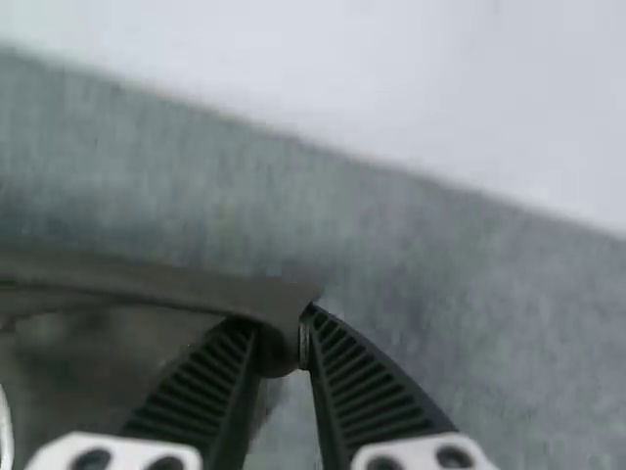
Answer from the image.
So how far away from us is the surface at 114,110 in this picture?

From where the picture was taken, the surface at 114,110 is about 0.274 meters away.

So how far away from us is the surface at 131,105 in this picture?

From where the picture was taken, the surface at 131,105 is about 0.278 meters away.

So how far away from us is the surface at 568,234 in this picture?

From where the picture was taken, the surface at 568,234 is about 0.321 meters away.

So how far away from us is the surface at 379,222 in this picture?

From where the picture was taken, the surface at 379,222 is about 0.287 meters away.

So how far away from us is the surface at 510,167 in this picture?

From where the picture was taken, the surface at 510,167 is about 0.308 meters away.

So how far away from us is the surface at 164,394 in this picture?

From where the picture was taken, the surface at 164,394 is about 0.088 meters away.

